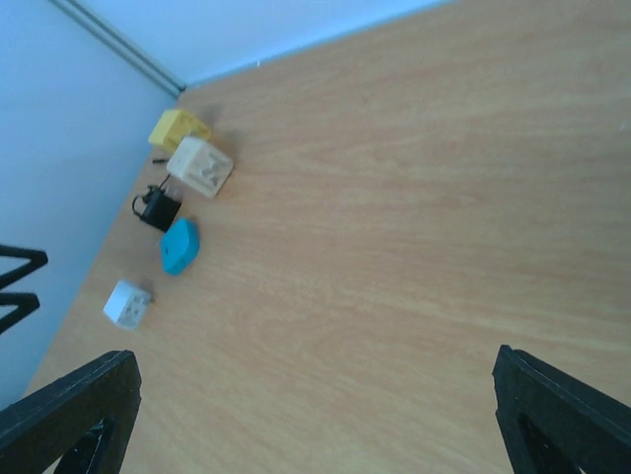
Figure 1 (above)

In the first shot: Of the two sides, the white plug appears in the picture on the left.
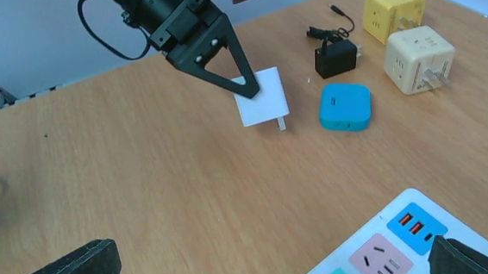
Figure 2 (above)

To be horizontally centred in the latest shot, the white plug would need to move left.
